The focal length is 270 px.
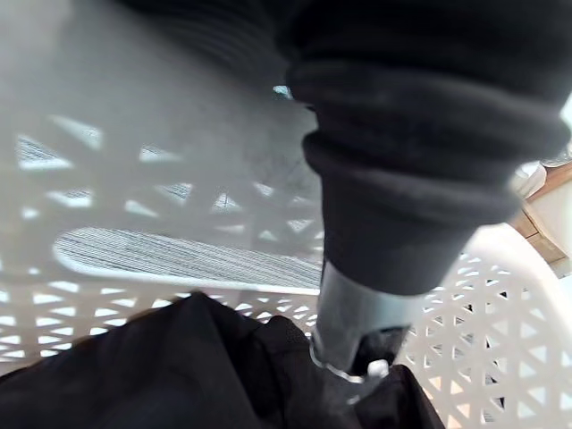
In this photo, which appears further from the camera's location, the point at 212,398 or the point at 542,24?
the point at 212,398

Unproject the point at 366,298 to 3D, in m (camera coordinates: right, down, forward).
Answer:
(0.017, 0.017, 0.061)

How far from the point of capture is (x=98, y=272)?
0.088 m

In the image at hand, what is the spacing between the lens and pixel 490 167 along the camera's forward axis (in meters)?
0.046

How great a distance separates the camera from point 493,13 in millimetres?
36

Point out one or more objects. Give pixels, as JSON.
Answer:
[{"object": "lattice wall", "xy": [465, 296]}]

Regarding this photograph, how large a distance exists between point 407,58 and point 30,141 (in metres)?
0.113

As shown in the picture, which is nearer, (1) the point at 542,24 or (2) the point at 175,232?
(1) the point at 542,24

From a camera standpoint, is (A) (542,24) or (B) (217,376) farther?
(B) (217,376)

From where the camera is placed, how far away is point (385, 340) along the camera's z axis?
6.6 cm

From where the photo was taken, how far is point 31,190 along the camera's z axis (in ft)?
0.302

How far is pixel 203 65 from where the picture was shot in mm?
72

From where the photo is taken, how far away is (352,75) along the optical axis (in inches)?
1.77

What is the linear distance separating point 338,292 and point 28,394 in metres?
0.096

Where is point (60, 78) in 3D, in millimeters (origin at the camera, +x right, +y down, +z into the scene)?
(-73, -46, 85)

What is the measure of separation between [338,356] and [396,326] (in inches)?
0.74

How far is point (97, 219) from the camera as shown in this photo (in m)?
0.103

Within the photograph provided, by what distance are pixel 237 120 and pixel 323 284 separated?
0.175 ft
